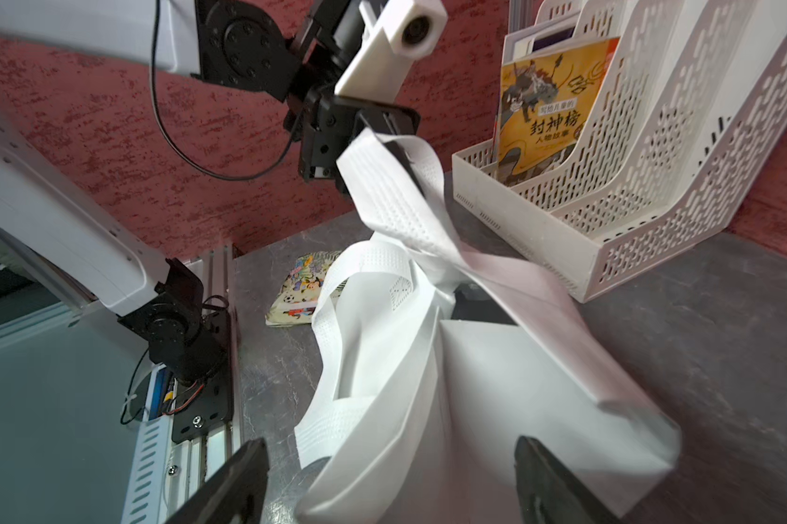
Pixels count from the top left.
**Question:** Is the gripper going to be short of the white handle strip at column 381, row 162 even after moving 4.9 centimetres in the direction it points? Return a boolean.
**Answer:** True

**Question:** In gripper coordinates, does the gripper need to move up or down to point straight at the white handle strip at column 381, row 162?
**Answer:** Up

